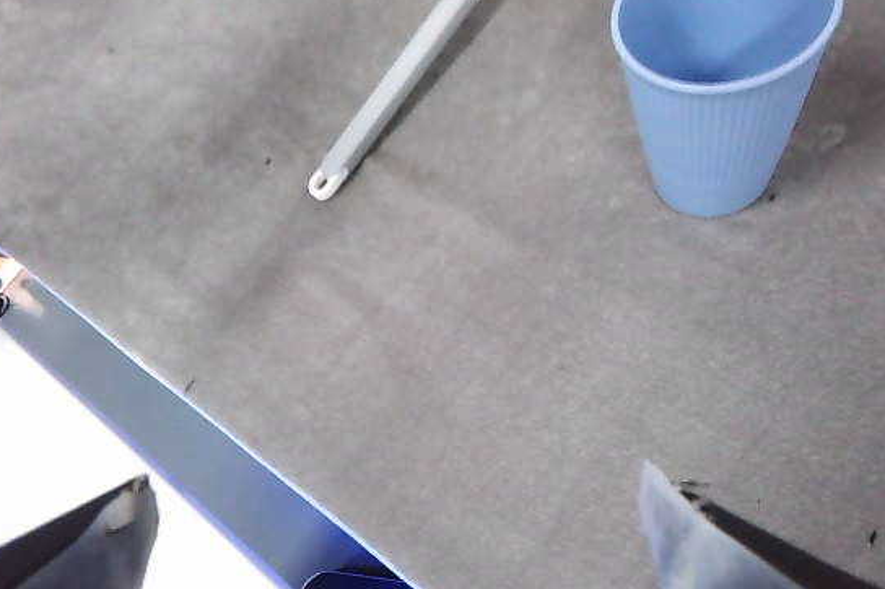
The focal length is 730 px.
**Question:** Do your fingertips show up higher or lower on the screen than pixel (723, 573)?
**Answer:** higher

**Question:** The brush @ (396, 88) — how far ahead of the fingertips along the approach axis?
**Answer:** 359 mm

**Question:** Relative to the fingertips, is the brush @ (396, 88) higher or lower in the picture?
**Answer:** higher

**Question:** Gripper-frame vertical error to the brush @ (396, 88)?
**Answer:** up by 60 mm

